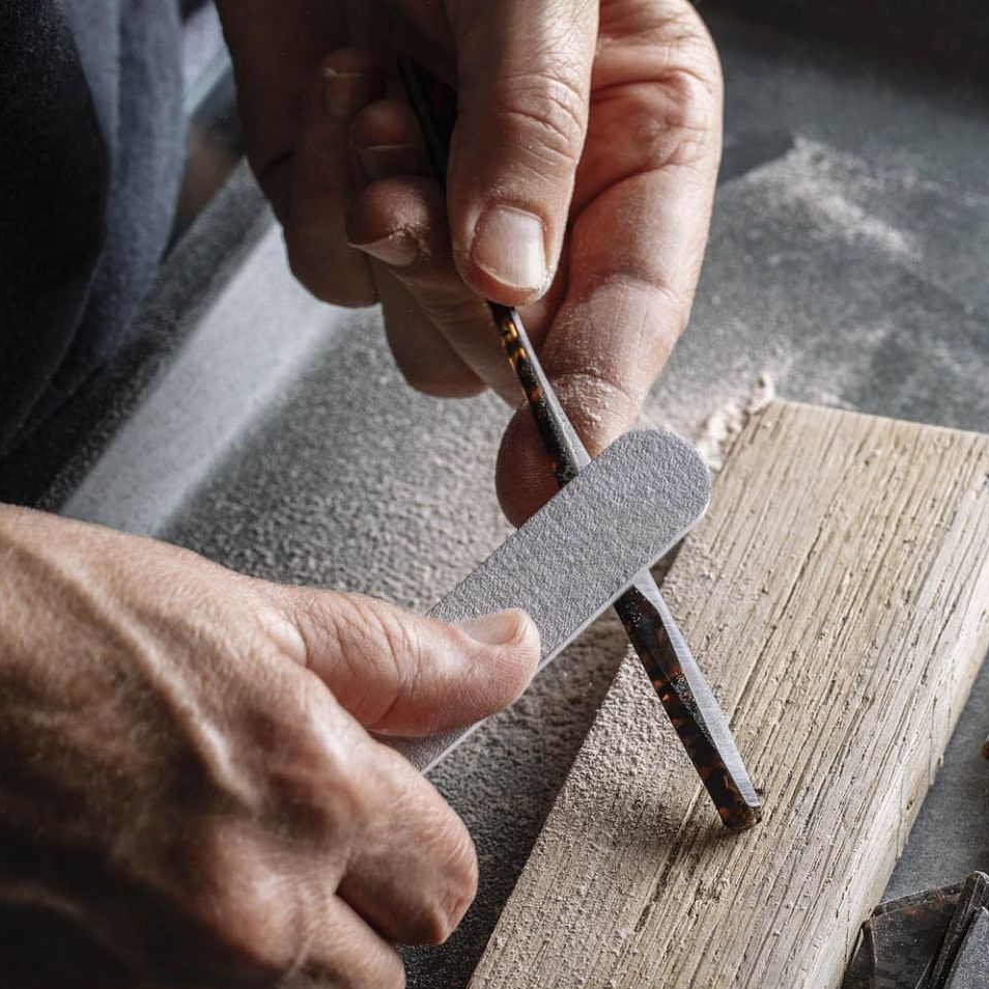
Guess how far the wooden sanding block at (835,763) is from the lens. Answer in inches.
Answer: 15.1 in.
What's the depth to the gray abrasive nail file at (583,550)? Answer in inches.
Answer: 14.2 in.
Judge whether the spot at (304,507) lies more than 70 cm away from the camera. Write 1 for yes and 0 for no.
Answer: 0
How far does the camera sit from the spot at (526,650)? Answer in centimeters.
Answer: 34.8 cm.
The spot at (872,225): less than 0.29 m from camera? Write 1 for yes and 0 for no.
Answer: 0
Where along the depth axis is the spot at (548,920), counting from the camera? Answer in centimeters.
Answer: 36.9 cm.
